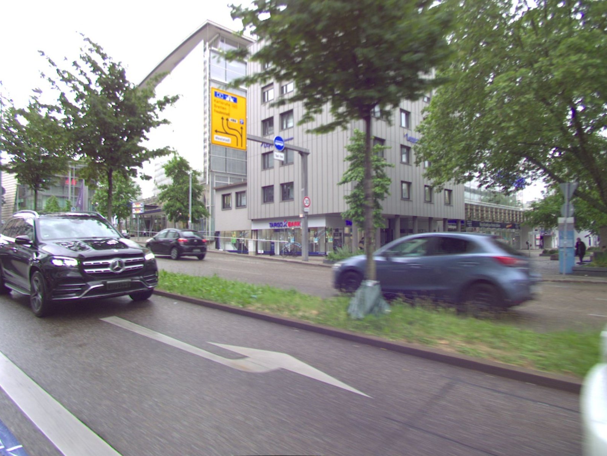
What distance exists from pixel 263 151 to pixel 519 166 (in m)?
21.7

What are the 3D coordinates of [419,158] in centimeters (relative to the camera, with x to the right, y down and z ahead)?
(916, -534, 3054)

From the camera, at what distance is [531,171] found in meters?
33.8

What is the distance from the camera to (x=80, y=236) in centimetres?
820

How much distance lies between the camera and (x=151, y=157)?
445 inches

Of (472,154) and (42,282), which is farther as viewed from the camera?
(472,154)

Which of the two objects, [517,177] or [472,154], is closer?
[472,154]

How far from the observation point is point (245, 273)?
44.6 ft

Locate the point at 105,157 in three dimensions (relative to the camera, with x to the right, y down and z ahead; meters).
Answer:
(-5.96, -2.05, 11.06)

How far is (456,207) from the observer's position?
39.8m

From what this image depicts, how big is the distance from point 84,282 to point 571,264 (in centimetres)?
769

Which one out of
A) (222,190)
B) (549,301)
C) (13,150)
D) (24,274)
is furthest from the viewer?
(222,190)

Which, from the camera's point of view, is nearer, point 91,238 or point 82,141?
point 91,238

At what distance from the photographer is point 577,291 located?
19.5 ft

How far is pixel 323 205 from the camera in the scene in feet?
97.8

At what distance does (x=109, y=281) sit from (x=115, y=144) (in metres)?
6.38

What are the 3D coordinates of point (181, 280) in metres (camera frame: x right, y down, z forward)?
(-2.92, 1.22, 8.93)

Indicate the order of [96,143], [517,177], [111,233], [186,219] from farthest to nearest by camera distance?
[517,177] → [186,219] → [96,143] → [111,233]

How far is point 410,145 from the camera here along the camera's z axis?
111 ft

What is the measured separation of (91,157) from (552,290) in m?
12.3

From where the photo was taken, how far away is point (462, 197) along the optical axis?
134 ft

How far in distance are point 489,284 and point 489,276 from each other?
132 mm

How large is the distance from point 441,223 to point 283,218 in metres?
20.5
